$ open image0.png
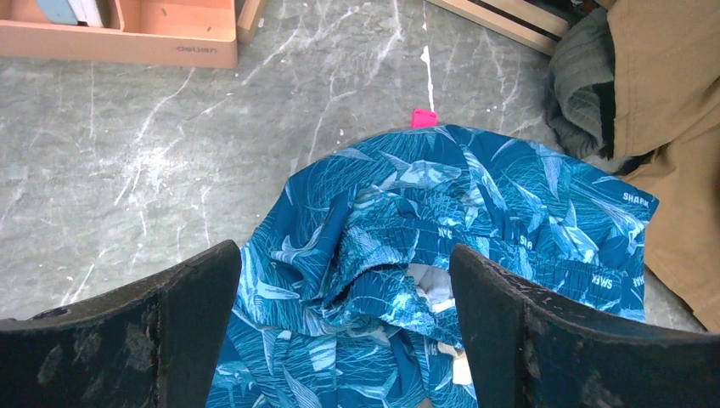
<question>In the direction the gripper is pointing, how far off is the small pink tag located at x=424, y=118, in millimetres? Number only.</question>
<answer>229</answer>
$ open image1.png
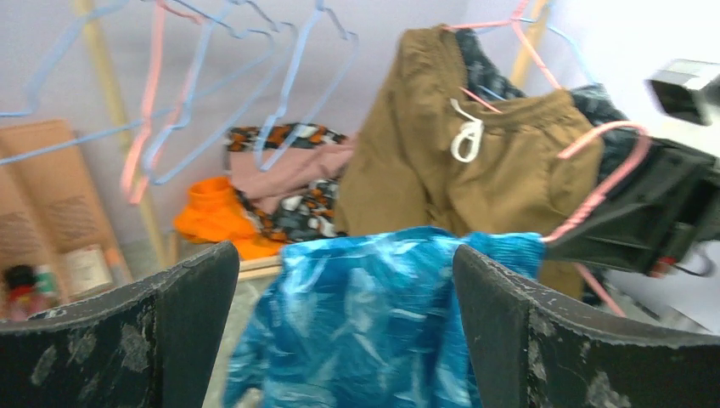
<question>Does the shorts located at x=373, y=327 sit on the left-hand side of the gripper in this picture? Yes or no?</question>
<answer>No.</answer>
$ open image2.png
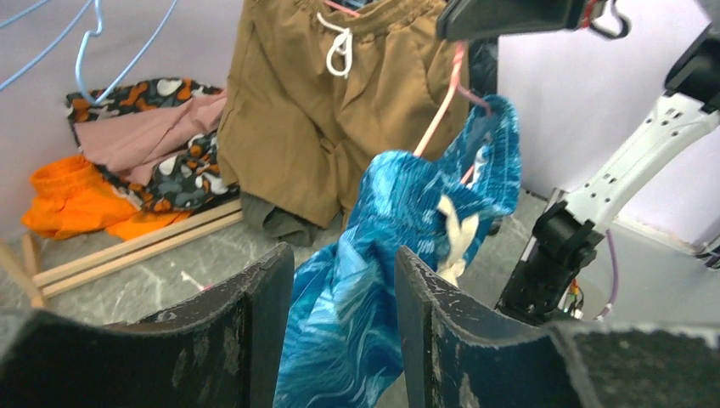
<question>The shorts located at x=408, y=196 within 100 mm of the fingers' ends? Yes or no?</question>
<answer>Yes.</answer>
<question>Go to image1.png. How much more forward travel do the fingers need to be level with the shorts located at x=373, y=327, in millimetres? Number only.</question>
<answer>36</answer>
